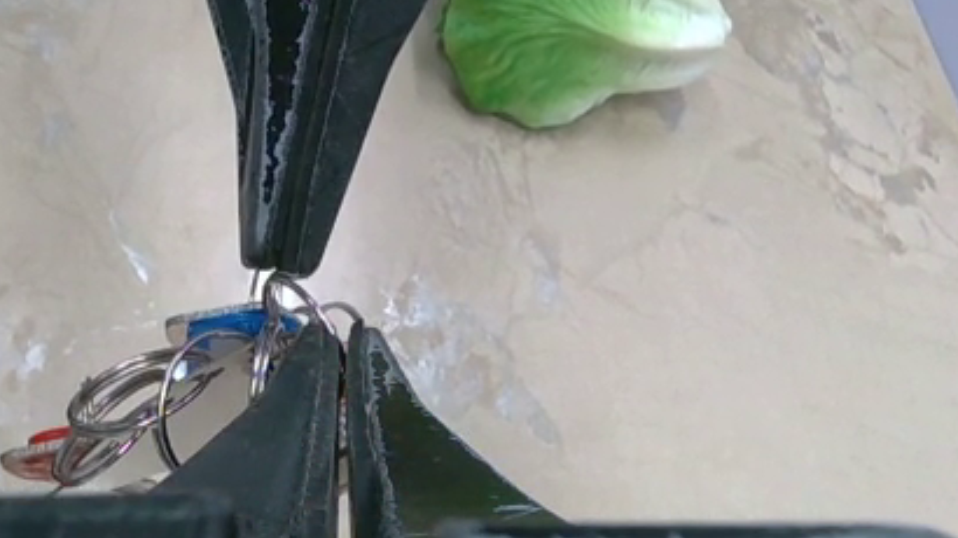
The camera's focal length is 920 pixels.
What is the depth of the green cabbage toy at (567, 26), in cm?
56.1
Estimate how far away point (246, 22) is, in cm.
16.1
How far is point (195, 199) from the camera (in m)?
0.502
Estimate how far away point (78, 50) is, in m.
0.531
